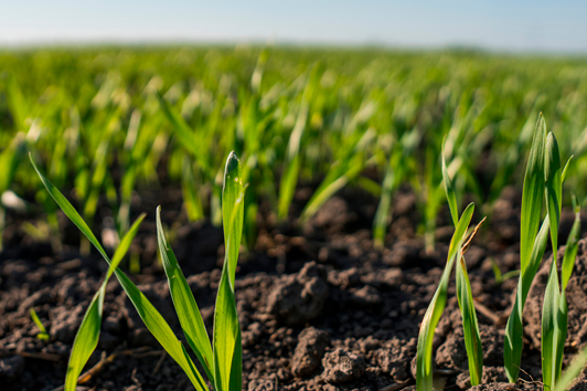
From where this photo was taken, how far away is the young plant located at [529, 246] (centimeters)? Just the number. 22.7
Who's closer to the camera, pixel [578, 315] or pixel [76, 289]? pixel [578, 315]
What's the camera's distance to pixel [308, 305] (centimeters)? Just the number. 31.5
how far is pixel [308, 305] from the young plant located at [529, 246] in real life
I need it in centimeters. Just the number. 12.6
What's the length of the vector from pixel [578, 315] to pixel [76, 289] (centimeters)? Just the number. 28.5
